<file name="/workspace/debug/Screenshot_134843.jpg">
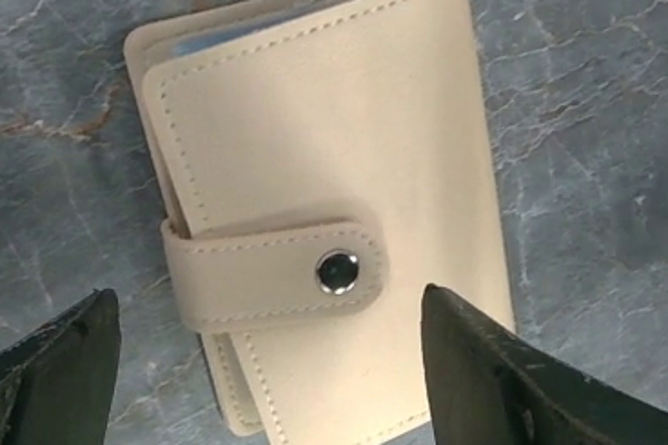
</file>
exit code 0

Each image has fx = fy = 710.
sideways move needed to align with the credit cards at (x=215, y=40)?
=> 1 centimetre left
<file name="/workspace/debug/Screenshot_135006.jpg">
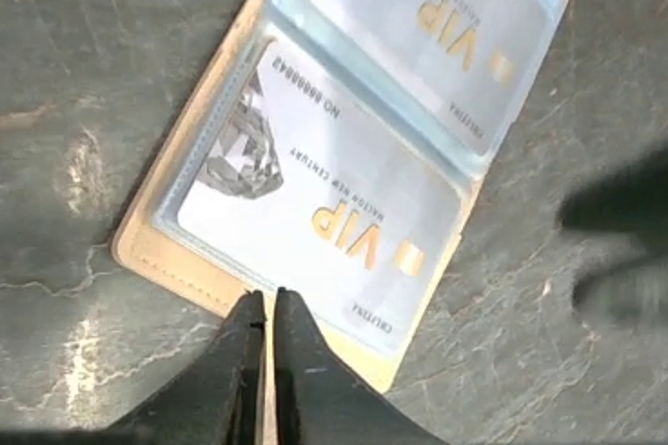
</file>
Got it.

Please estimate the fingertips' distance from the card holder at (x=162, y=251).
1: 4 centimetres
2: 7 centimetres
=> 1
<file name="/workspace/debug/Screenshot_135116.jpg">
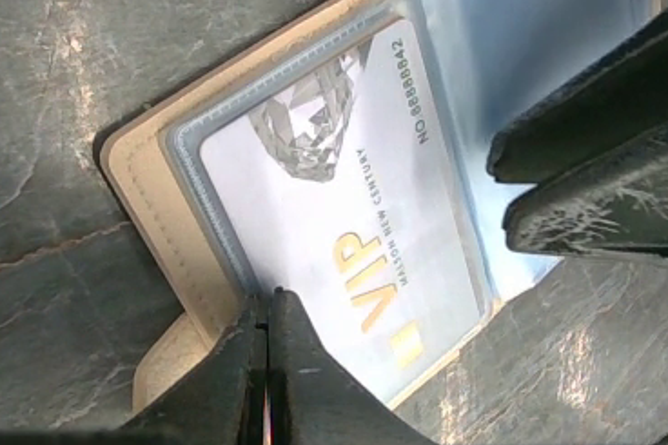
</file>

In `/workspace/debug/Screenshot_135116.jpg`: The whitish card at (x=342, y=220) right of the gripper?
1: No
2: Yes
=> 2
